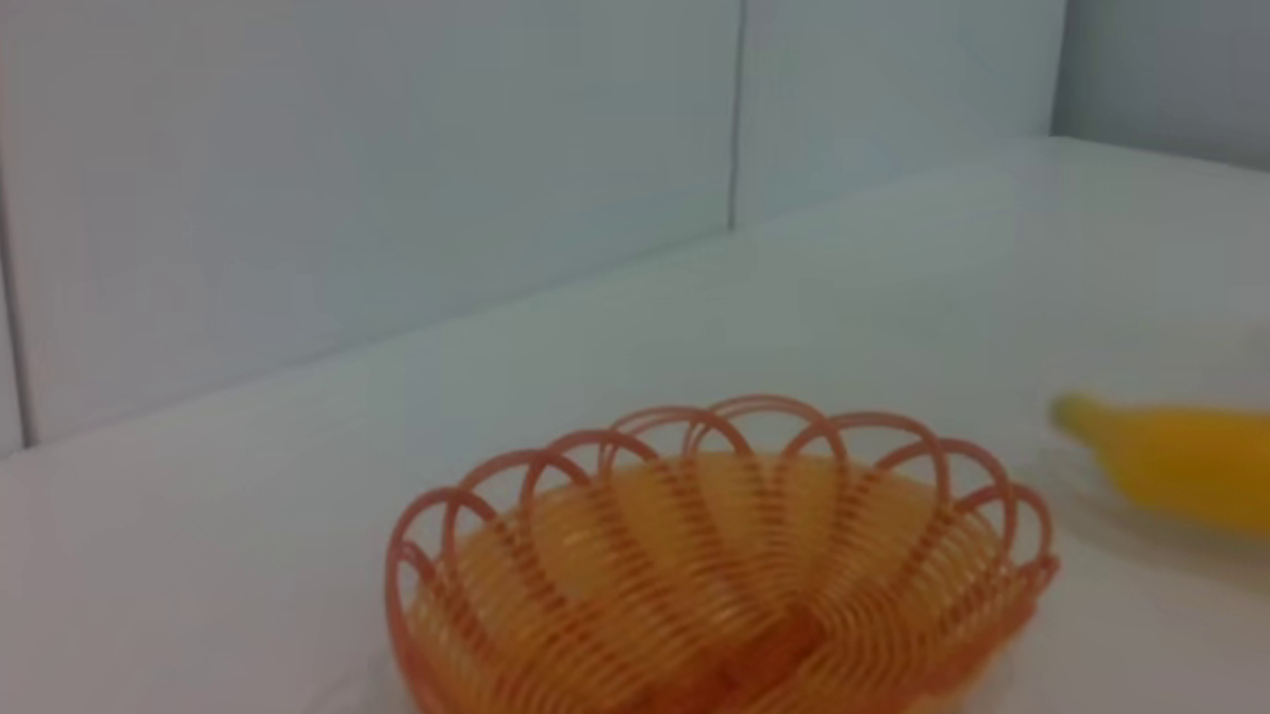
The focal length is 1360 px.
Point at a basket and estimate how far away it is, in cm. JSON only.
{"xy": [720, 600], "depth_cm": 36.0}
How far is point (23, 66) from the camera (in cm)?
43.0
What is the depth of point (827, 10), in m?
0.746
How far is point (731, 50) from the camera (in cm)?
69.3
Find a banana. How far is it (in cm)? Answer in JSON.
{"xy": [1188, 464], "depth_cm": 41.5}
